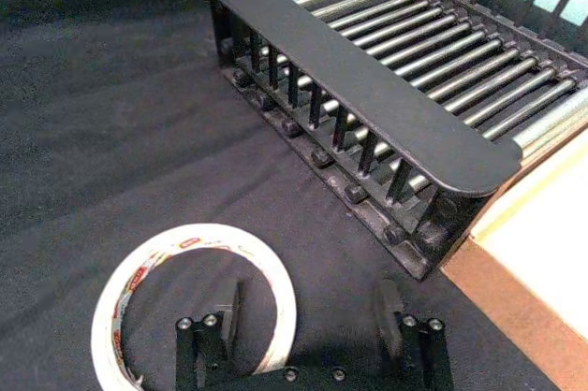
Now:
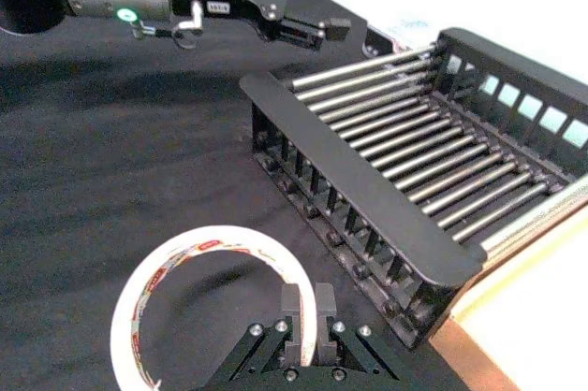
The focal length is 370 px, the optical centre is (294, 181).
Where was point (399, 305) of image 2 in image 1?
[403, 229]
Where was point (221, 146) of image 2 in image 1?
[181, 63]
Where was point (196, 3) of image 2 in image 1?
out of view
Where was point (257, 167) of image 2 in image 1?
[226, 84]
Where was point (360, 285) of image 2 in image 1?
[355, 211]
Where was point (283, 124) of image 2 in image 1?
[247, 11]
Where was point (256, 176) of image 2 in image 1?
[224, 94]
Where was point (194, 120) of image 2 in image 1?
[147, 36]
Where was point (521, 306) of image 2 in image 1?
[549, 222]
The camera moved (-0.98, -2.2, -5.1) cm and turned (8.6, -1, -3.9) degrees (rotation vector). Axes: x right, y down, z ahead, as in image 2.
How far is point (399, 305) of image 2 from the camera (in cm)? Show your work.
Match in image 1: (403, 229)
Lens distortion: small
Without the rotation = (403, 229) rotated by (-8.6, 1, 3.9) degrees = (408, 295)
Parallax in y = 295 − 305 = -10 px
Pixels from centre = 295 − 181 = 114 px
Depth = (focal length × move down − pixels from centre × move ahead) ÷ parallax = (370 × (-2.2) − 114 × (-5.1)) ÷ (-10) = (-814 − (-581.4)) ÷ (-10) = -232.6 ÷ (-10) = 23.3 cm
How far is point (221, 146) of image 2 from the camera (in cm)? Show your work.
Match in image 1: (181, 63)
Lens distortion: small
Without the rotation = (181, 63) rotated by (-8.6, 1, 3.9) degrees = (198, 115)
Parallax in y = 115 − 146 = -31 px
Pixels from centre = 115 − 181 = -66 px
Depth = (focal length × move down − pixels from centre × move ahead) ÷ parallax = (370 × (-2.2) − (-66) × (-5.1)) ÷ (-31) = (-814 − 336.6) ÷ (-31) = -1150.6 ÷ (-31) = 37.1 cm
